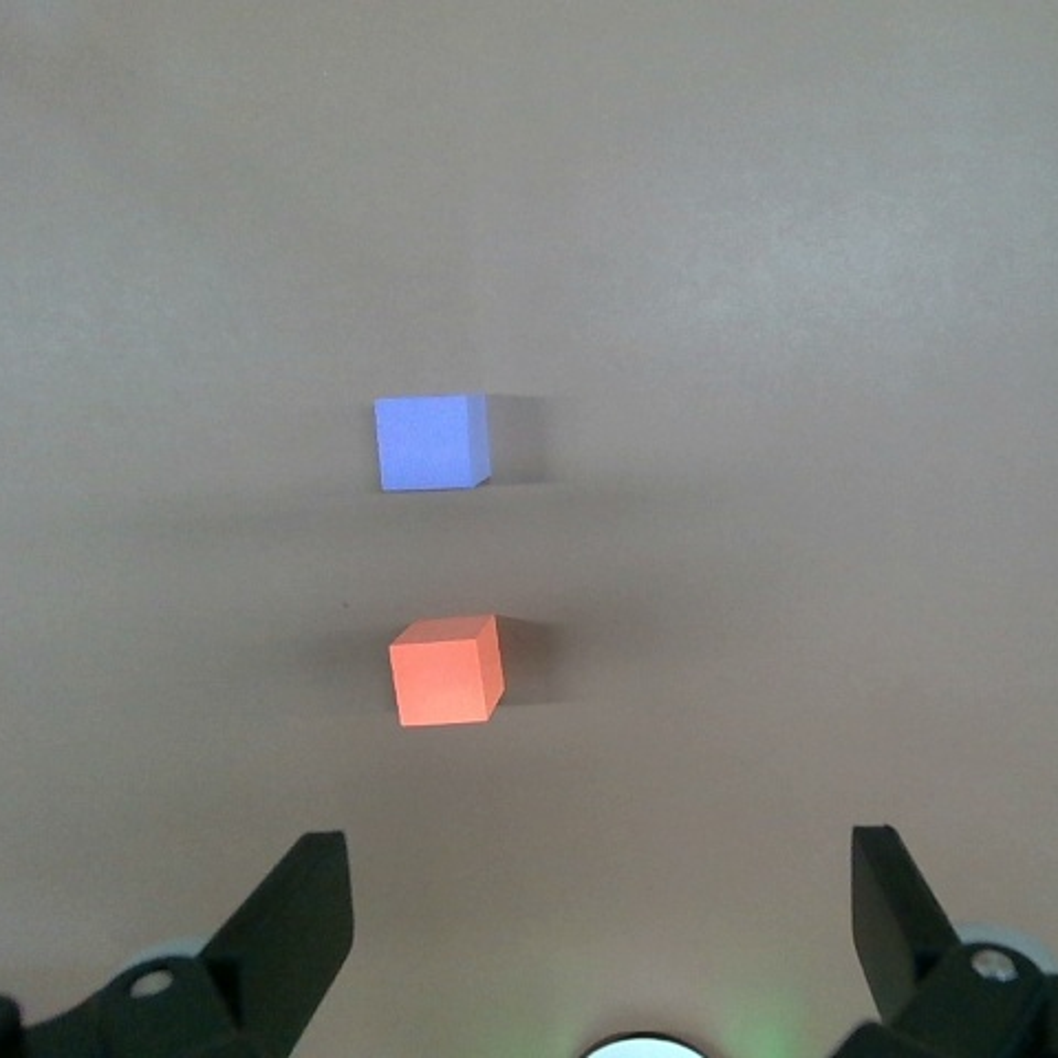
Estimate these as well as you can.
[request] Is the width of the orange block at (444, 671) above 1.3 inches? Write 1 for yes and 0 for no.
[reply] 1
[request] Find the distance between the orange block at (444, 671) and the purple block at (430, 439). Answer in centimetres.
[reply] 16 centimetres
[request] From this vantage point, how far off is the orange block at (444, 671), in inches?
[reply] The depth is 23 inches.
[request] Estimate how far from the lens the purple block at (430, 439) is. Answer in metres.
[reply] Estimated at 0.56 metres.
